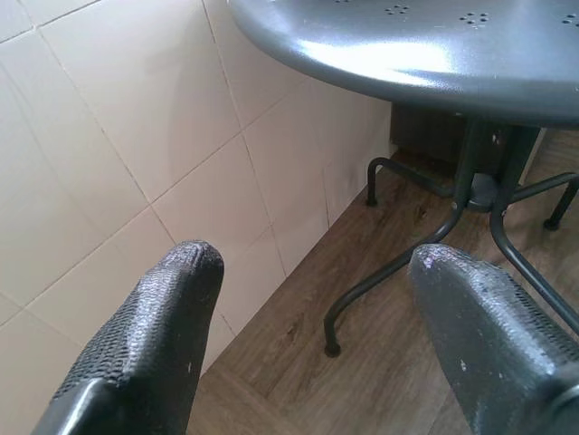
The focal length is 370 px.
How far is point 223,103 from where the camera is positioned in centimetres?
54.5

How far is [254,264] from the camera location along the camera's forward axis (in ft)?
2.57

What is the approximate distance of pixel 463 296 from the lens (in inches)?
2.98

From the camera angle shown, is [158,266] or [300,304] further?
[300,304]

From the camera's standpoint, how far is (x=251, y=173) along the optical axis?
2.163 feet

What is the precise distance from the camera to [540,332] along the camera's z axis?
61 millimetres

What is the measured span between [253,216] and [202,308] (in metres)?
0.63

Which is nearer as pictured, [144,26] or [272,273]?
[144,26]

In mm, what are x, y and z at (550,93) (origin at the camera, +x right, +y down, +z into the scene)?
(127, -61, 178)

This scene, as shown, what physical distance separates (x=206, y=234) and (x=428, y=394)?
0.51 meters

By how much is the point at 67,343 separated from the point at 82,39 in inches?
15.15

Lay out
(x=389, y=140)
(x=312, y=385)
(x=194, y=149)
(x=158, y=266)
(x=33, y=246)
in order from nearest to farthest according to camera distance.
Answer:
(x=158, y=266)
(x=33, y=246)
(x=194, y=149)
(x=312, y=385)
(x=389, y=140)

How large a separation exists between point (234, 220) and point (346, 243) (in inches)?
14.58

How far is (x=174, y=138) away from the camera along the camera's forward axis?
0.50 meters

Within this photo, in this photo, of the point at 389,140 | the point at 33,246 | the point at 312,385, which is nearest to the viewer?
the point at 33,246

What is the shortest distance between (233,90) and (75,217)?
0.28 m

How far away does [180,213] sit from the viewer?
561 millimetres

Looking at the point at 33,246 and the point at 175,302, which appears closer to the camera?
the point at 175,302

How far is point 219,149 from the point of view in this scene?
575 mm

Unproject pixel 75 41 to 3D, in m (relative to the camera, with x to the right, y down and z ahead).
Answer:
(-0.213, -0.176, 0.363)

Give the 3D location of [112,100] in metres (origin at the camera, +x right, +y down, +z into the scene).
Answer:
(-0.202, -0.135, 0.416)

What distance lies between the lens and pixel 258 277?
815mm

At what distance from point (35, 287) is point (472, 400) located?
0.50 metres
